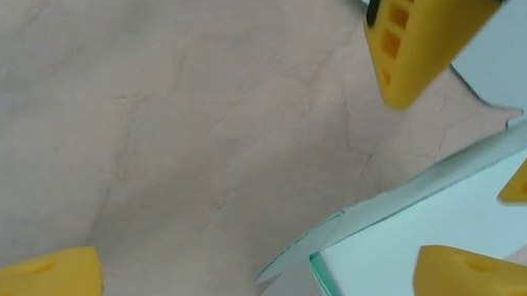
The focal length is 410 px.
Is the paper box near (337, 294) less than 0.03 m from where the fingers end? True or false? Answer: False
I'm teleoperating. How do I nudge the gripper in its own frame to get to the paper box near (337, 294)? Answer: 0.032 m to the right, then 0.063 m down, then 0.046 m forward
